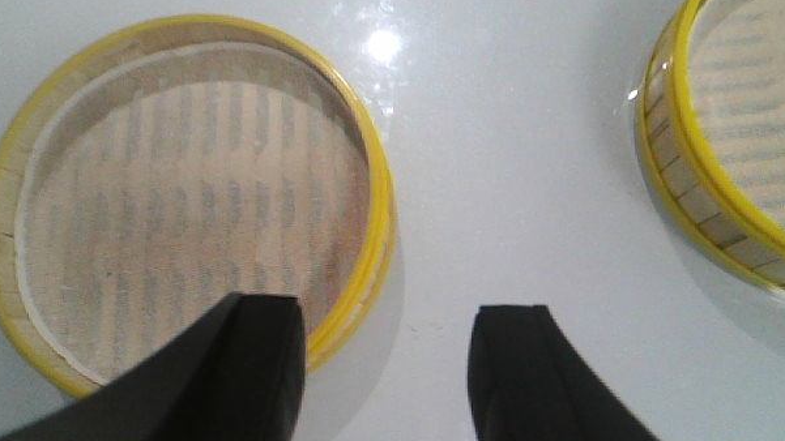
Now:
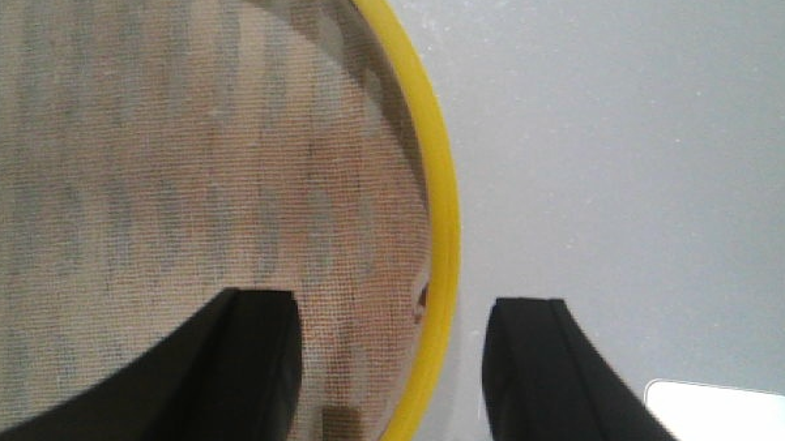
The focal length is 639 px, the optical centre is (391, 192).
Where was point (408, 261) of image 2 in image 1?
[364, 206]
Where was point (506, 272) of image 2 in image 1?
[423, 223]
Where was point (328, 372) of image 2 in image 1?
[326, 271]
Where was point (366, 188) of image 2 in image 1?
[339, 172]
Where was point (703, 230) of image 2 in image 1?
[526, 188]
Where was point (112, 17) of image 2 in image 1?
[201, 102]
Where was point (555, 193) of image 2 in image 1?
[445, 178]
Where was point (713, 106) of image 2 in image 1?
[523, 124]
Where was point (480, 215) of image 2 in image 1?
[405, 194]
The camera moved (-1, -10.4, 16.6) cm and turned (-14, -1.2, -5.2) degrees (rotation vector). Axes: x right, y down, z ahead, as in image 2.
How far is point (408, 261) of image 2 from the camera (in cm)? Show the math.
In image 1: (364, 206)
Lens distortion: small
Corrected for the turn = (364, 206) rotated by (14, 1.2, 5.2) degrees = (383, 46)
Parallax in y = 46 − 261 = -215 px
Pixels from centre = 46 − 192 = -146 px
Depth = (focal length × move down − pixels from centre × move ahead) ÷ parallax = (639 × (-10.4) − (-146) × 16.6) ÷ (-215) = (-6645.6 − (-2423.6)) ÷ (-215) = -4222 ÷ (-215) = 19.6 cm
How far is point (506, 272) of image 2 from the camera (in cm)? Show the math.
In image 1: (423, 223)
Lens distortion: small
Corrected for the turn = (423, 223) rotated by (14, 1.2, 5.2) degrees = (441, 69)
Parallax in y = 69 − 272 = -203 px
Pixels from centre = 69 − 192 = -123 px
Depth = (focal length × move down − pixels from centre × move ahead) ÷ parallax = (639 × (-10.4) − (-123) × 16.6) ÷ (-203) = (-6645.6 − (-2041.8)) ÷ (-203) = -4603.8 ÷ (-203) = 22.7 cm
